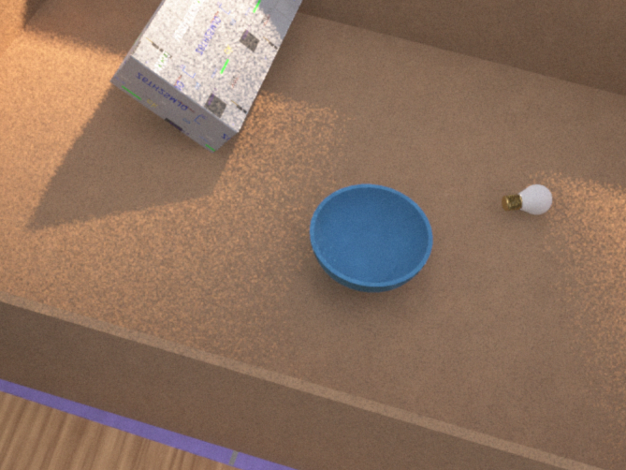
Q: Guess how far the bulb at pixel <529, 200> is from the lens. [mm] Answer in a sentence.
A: The bulb at pixel <529, 200> sits about 564 mm away.
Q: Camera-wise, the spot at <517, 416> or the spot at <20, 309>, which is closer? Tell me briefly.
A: Closer: the spot at <20, 309>
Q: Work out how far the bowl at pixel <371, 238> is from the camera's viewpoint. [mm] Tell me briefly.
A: Estimated at 554 mm.
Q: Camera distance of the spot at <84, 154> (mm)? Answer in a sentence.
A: It's about 587 mm away.
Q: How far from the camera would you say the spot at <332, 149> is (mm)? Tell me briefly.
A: Estimated at 604 mm.
